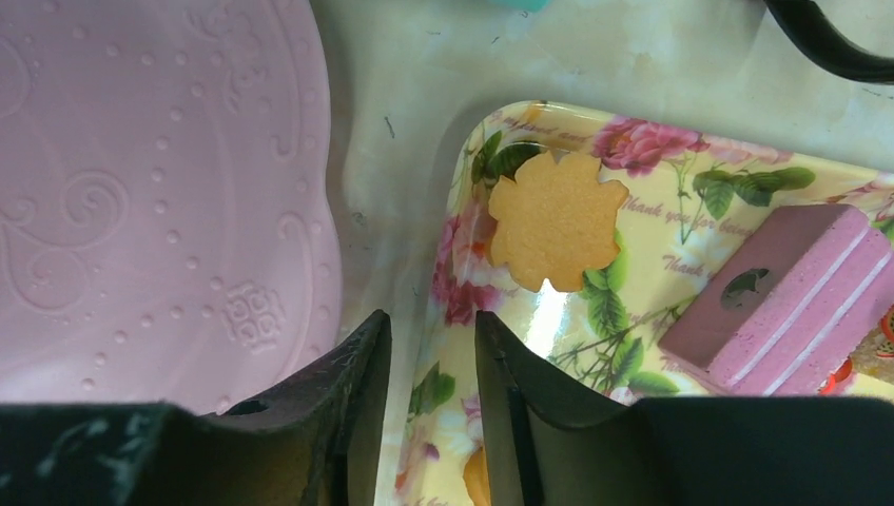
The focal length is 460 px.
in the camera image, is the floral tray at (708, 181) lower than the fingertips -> no
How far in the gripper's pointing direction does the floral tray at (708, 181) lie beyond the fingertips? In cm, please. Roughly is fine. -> roughly 4 cm
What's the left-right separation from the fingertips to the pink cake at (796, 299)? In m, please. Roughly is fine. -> 0.11 m right
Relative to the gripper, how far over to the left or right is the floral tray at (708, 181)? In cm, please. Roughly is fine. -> 9 cm right
